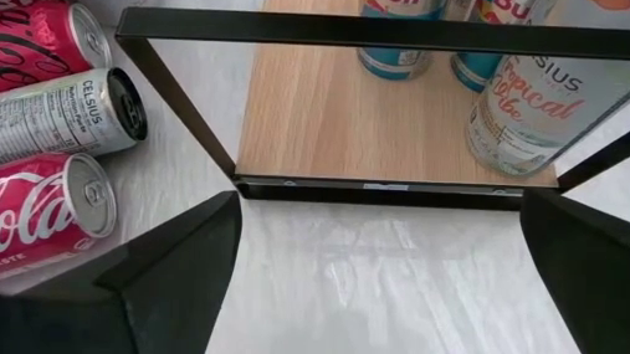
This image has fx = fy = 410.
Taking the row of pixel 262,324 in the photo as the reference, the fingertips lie above it.
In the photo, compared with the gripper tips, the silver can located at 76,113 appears higher.
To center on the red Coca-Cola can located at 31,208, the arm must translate left.
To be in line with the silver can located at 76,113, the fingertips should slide 180 mm to the left.
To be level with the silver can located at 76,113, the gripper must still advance 148 mm.
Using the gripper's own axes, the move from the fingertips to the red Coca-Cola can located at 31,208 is 180 mm to the left, 51 mm down and 95 mm forward.
